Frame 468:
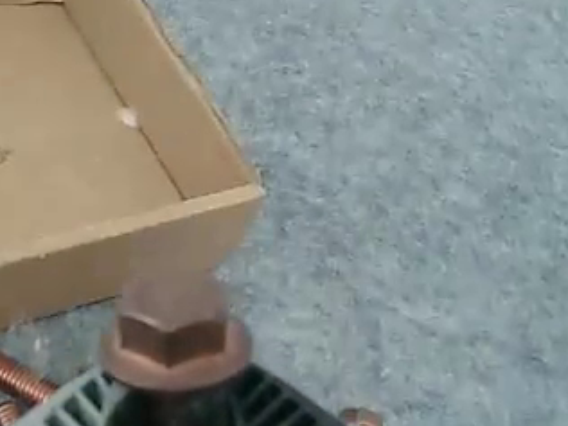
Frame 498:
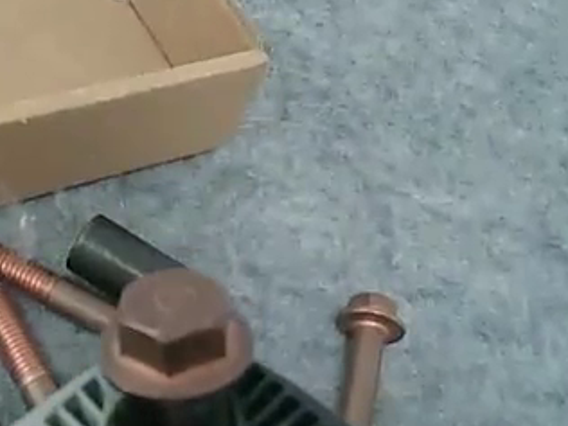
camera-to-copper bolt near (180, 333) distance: 10.4 cm
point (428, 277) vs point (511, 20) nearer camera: point (428, 277)
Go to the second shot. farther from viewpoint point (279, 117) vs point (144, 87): point (279, 117)
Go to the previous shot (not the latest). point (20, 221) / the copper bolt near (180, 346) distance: 18.3 cm
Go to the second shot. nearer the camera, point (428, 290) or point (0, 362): point (0, 362)
